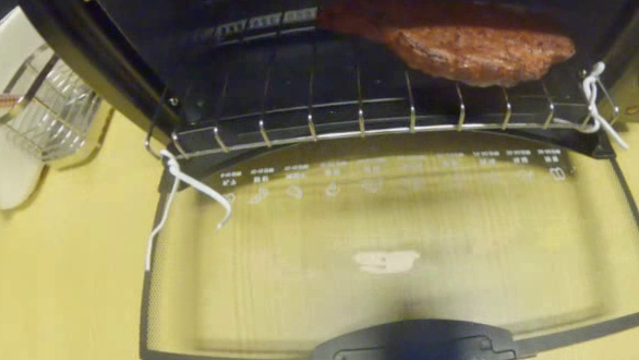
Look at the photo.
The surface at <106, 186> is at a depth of 25.7 centimetres.
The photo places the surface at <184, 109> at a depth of 18.5 centimetres.
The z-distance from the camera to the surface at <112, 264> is 21.9 centimetres.
